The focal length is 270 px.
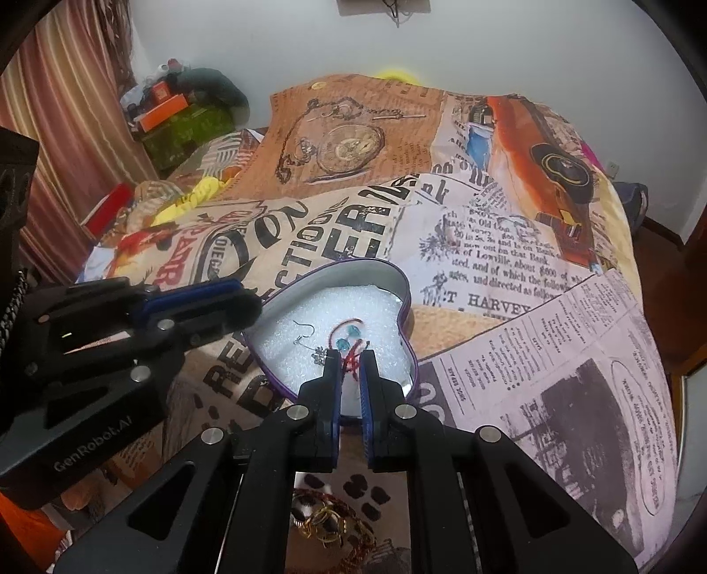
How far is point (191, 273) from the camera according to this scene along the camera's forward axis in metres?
0.241

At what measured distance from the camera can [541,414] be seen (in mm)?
112

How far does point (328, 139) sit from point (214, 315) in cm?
45.7

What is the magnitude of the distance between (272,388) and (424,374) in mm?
90

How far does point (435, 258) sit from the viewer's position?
192 millimetres

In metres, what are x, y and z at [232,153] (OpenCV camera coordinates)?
(-0.402, -0.497, 0.832)

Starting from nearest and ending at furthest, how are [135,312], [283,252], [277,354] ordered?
1. [135,312]
2. [277,354]
3. [283,252]

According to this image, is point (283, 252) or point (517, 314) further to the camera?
point (283, 252)

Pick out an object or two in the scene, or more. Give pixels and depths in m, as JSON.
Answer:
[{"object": "purple heart-shaped tin", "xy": [404, 296], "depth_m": 0.149}, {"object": "silver hook earring", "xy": [306, 335], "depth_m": 0.154}]

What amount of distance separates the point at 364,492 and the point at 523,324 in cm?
14.0

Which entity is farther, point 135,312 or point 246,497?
point 135,312

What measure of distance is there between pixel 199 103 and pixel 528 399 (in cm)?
171.0

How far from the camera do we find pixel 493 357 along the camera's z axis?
0.470 feet

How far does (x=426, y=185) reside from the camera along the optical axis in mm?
296

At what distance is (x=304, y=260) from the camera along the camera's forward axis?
0.693ft

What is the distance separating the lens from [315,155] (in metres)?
0.451

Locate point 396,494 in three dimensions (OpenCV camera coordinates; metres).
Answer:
(0.025, 0.099, 0.106)

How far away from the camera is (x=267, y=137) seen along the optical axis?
1.741 ft
